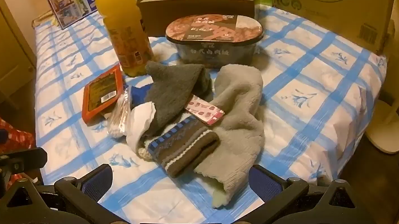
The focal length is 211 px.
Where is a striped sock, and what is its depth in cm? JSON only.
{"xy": [187, 146], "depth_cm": 30.1}
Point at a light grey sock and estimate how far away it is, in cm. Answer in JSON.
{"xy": [240, 118], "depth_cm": 29.7}
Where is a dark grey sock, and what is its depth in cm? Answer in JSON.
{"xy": [172, 88], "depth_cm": 35.7}
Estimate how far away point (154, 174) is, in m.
0.32
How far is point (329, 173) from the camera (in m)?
0.27
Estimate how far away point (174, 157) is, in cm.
29.3
